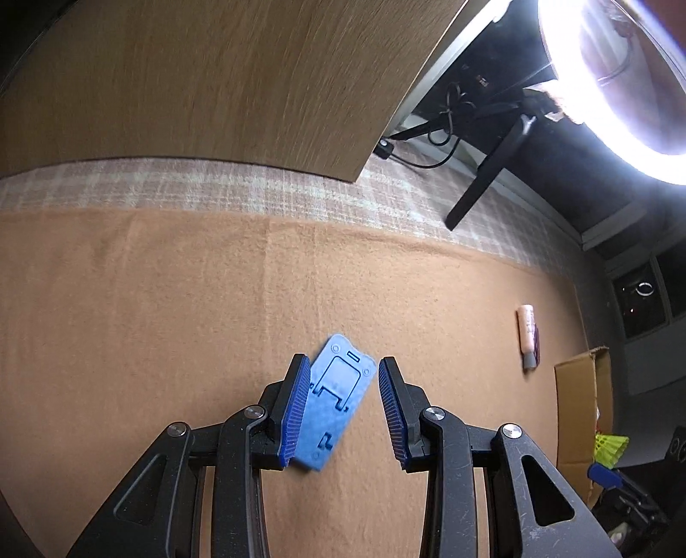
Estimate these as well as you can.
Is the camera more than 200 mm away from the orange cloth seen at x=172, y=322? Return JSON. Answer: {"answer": false}
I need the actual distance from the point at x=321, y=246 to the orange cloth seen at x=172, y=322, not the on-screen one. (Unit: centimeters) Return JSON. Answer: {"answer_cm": 11.0}
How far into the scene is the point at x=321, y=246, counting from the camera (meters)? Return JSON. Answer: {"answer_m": 0.182}
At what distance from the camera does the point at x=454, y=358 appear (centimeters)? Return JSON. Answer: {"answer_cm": 19.8}
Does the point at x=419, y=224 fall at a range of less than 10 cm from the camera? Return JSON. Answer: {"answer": false}
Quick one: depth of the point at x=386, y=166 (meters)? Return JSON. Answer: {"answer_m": 0.256}
